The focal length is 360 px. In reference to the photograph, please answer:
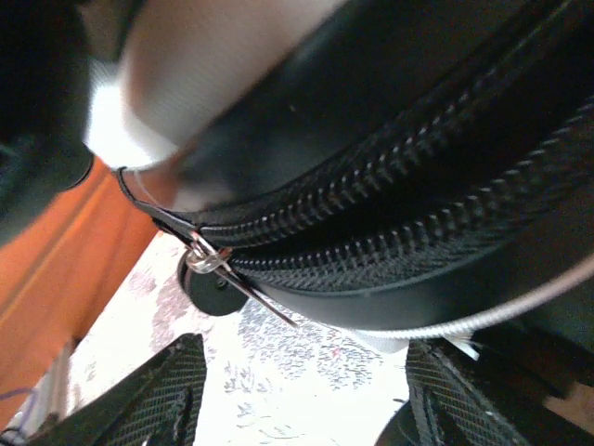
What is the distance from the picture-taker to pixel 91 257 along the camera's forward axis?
67.3 centimetres

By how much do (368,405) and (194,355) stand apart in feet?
0.408

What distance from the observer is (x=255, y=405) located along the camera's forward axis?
235mm

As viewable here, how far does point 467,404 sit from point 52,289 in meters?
0.763

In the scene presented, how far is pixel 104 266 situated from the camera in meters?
0.687

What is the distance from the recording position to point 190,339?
8.4 centimetres

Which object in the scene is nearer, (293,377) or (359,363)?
(359,363)

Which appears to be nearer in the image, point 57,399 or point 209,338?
point 209,338

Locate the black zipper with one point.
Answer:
[390,204]

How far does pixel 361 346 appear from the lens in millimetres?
202

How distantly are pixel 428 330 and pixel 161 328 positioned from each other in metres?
0.402

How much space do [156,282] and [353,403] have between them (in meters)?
0.402

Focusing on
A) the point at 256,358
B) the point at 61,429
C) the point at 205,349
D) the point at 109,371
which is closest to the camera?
the point at 61,429

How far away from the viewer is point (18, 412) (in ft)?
2.159

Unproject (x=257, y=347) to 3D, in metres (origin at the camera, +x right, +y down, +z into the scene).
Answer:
(-0.030, 0.089, 0.269)

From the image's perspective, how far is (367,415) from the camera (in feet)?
0.578

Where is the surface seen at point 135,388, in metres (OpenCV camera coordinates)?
(-0.029, 0.029, 0.063)

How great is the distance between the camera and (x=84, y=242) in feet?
2.176
